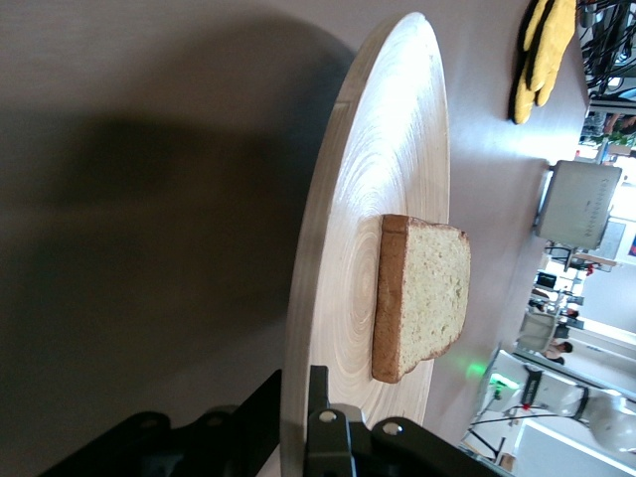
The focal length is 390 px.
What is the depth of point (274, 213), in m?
0.22
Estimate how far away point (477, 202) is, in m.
0.58
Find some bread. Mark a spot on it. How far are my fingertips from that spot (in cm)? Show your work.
Where the fingertips would meet: pixel (296, 388), depth ≈ 16.4 cm
Bread: pixel (424, 257), depth ≈ 27.5 cm
Forward = object depth − fingertip depth = 27.5 − 16.4 = 11.1 cm
Right of the fingertips ≈ 8.4 cm
Down from the fingertips ≈ -5.2 cm
Total distance = √(forward² + right² + down²) = √(11.1² + 8.4² + (-5.2)²) = 14.9 cm
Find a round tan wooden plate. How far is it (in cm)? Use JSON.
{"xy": [383, 159], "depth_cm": 22.7}
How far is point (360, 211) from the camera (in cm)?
21.7
